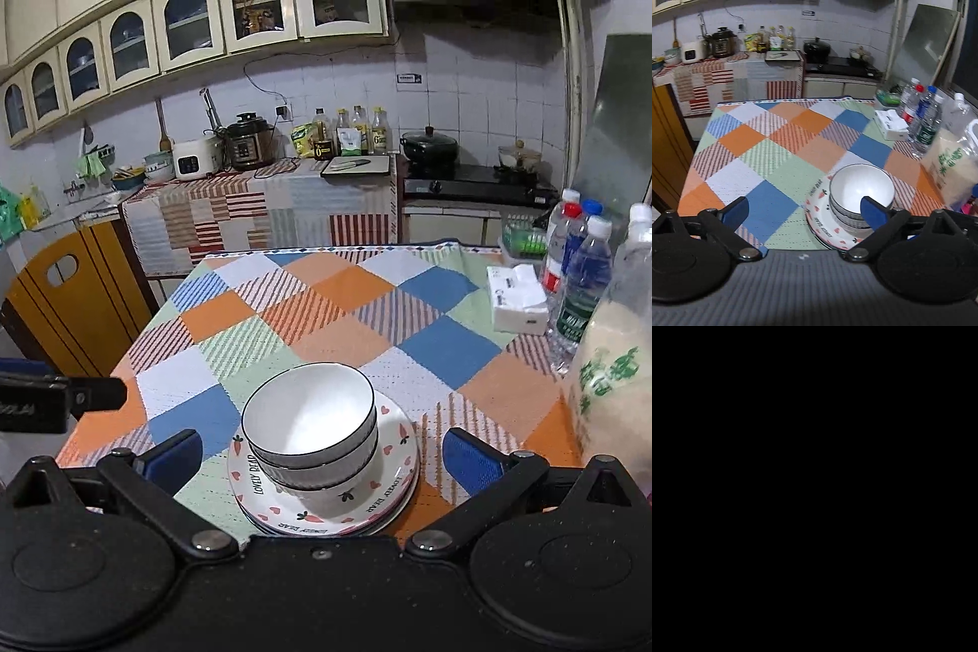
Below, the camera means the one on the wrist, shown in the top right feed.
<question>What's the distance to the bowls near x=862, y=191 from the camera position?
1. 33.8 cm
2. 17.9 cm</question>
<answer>1. 33.8 cm</answer>
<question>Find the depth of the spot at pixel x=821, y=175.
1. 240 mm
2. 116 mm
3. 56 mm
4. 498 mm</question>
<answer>4. 498 mm</answer>
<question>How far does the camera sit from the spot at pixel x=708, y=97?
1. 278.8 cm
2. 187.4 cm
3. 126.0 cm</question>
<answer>3. 126.0 cm</answer>
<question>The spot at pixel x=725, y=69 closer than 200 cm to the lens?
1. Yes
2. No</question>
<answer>1. Yes</answer>
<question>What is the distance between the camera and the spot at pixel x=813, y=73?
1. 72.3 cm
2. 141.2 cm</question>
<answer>2. 141.2 cm</answer>
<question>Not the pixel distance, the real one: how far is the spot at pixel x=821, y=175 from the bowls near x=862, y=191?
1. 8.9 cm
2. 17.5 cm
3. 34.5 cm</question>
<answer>2. 17.5 cm</answer>
